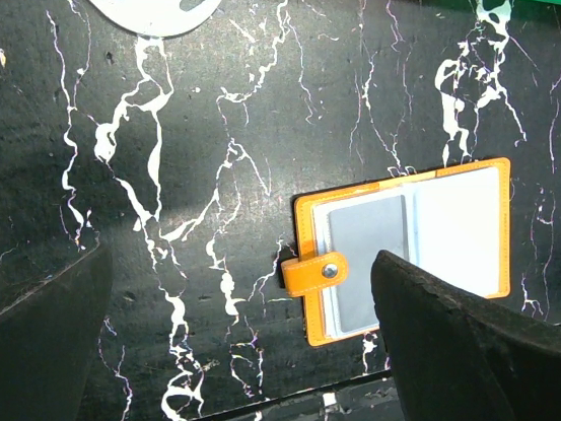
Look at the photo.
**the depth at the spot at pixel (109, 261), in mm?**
I'd estimate 141 millimetres.

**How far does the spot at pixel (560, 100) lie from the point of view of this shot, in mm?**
Around 327 millimetres.

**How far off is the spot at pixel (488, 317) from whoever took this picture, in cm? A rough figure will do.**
Estimated at 9 centimetres.

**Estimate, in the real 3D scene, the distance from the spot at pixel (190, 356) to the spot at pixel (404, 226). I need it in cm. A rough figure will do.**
16 centimetres

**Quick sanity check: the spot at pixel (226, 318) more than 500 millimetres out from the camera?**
nope

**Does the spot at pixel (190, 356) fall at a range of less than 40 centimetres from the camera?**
yep

